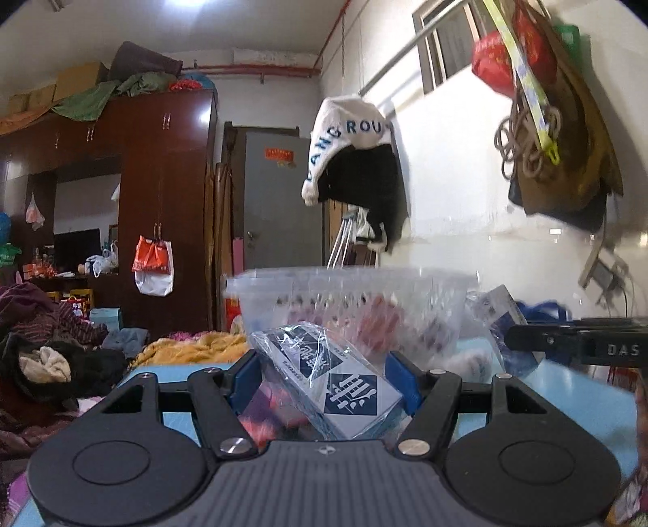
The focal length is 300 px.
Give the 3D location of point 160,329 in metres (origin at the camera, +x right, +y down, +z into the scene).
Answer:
(-1.335, 0.339, 2.201)

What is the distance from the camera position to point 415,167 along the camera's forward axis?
1.304 metres

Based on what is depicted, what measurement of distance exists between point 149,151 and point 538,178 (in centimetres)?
260.9

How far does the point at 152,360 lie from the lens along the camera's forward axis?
102.6 cm

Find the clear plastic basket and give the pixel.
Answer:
[284, 280]

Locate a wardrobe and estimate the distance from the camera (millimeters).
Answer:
[162,203], 2123 millimeters

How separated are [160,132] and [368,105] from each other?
175.4 centimetres

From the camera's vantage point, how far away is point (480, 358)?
300 mm

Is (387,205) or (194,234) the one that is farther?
(194,234)

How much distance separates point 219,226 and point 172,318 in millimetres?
921

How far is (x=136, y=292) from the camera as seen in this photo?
6.970 ft

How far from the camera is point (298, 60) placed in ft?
8.434

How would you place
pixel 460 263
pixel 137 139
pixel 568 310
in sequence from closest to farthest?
pixel 568 310 < pixel 460 263 < pixel 137 139

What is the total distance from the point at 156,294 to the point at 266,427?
2360 mm

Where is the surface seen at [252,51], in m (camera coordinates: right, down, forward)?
(-0.769, -2.521, 2.434)

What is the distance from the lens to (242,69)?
8.041ft

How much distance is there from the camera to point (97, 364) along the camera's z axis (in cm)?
83.8

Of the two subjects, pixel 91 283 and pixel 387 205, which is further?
pixel 91 283

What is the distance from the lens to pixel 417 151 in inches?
50.10
